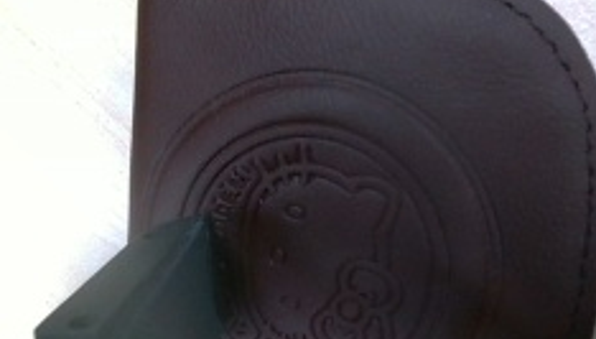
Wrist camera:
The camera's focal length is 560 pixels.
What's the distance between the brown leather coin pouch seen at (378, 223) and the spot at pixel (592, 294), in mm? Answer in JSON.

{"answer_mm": 36}

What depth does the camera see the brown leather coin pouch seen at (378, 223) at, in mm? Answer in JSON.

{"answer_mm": 90}

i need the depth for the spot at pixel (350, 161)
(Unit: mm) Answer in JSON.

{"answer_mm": 91}

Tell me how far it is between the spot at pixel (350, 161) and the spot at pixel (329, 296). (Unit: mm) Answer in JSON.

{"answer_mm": 24}

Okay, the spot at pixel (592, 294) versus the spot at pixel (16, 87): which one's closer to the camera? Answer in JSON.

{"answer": "spot at pixel (592, 294)"}

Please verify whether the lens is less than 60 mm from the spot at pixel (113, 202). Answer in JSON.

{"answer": false}

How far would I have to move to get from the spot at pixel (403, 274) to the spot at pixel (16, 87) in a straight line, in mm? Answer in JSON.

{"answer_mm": 106}

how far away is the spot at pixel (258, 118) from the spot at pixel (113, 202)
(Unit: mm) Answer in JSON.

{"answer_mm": 59}

